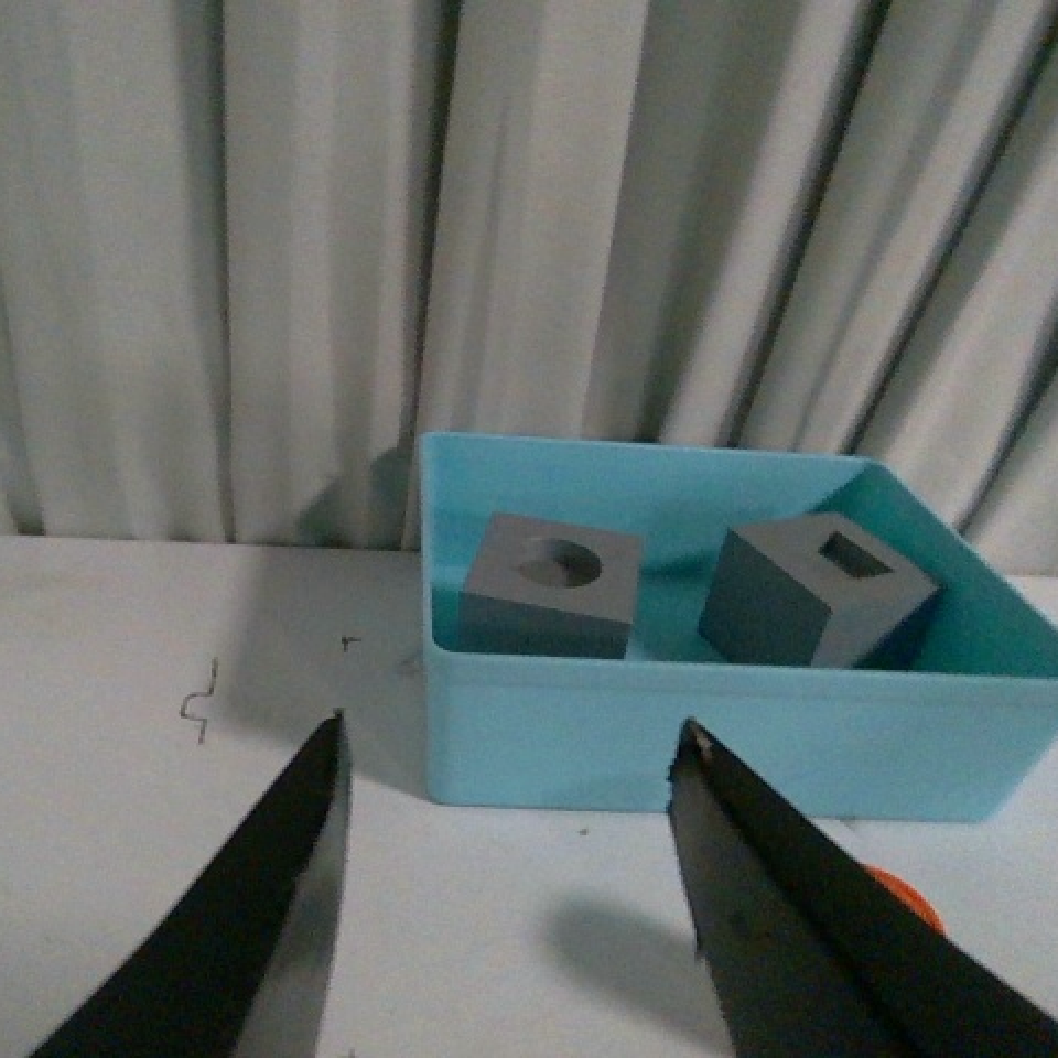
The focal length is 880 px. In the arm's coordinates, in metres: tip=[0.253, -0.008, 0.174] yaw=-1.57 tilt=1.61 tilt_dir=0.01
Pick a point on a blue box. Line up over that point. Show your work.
Blue box: at (931, 739)
Spot straight below the gripper: below the picture
Error right in the picture ~ 0.253 m
Error up in the picture ~ 0.242 m
Picture right, in the arm's axes = (cos(yaw), sin(yaw)) = (cos(-1.57), sin(-1.57)) = (0.001, -1.000)
Picture up, in the arm's axes = (-sin(yaw), cos(yaw)) = (1.000, 0.001)
Move = error right * picture right + error up * picture up = 0.253 * (0.001, -1.000) + 0.242 * (1.000, 0.001) = (0.242, -0.253) m
Goal = tip + move = (0.253, -0.008) + (0.242, -0.253) = (0.495, -0.261) m
Length of the move = sqrt(0.242**2 + (-0.253)**2) = 0.350 m
Lined up already (within 0.02 m)? 0.350 >= 0.02, so no
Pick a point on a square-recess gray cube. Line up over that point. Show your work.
Square-recess gray cube: at (554, 585)
Spot straight below the gripper: below the picture
Error right in the picture ~ 0.082 m
Error up in the picture ~ 0.331 m
Picture right, in the arm's axes = (cos(yaw), sin(yaw)) = (cos(-1.57), sin(-1.57)) = (0.001, -1.000)
Picture up, in the arm's axes = (-sin(yaw), cos(yaw)) = (1.000, 0.001)
Move = error right * picture right + error up * picture up = 0.082 * (0.001, -1.000) + 0.331 * (1.000, 0.001) = (0.331, -0.082) m
Goal = tip + move = (0.253, -0.008) + (0.331, -0.082) = (0.584, -0.090) m
Length of the move = sqrt(0.331**2 + (-0.082)**2) = 0.341 m
Lined up already (within 0.02 m)? 0.341 >= 0.02, so no
